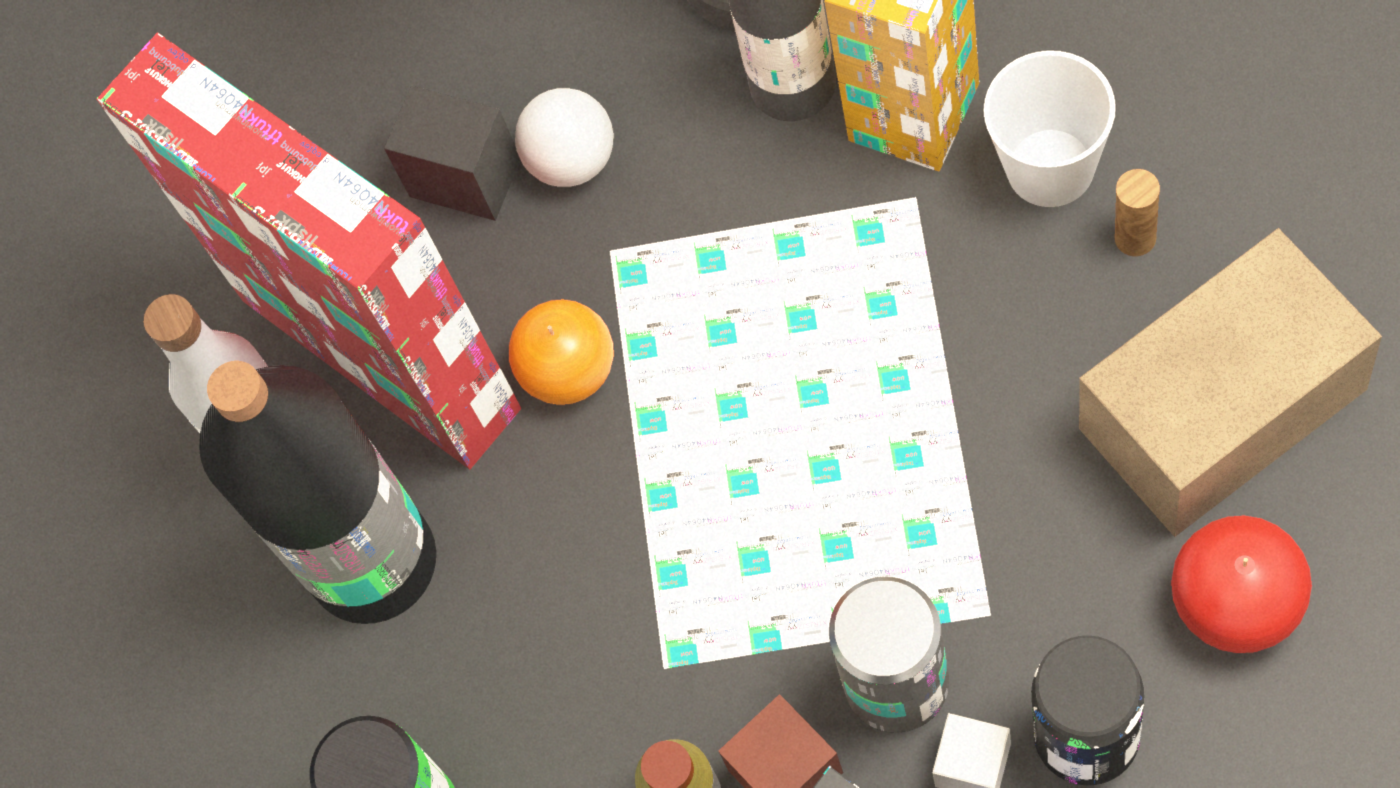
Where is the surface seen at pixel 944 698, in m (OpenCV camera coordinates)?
(0.152, 0.189, 1.661)

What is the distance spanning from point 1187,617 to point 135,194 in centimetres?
78.9

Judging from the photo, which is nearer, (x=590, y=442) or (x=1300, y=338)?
(x=1300, y=338)

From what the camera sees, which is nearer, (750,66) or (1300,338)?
(1300,338)

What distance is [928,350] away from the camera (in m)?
1.758

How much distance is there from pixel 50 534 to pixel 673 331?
440 millimetres

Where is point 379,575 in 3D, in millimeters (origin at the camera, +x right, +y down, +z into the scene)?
(-200, 113, 1670)

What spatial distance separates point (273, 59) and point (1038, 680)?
0.737 m

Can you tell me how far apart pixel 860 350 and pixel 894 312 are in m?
0.035

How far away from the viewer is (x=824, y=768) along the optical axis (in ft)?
5.317

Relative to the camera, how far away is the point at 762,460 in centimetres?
174.5

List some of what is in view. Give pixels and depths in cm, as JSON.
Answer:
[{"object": "ball", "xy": [564, 137], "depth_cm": 178.0}, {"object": "can", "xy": [890, 653], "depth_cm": 156.0}]

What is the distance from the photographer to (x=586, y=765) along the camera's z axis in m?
1.686

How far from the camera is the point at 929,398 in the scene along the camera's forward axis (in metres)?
1.746

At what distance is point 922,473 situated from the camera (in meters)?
1.728

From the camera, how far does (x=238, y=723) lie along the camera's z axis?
172.6cm

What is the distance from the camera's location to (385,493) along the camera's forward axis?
1.621 meters
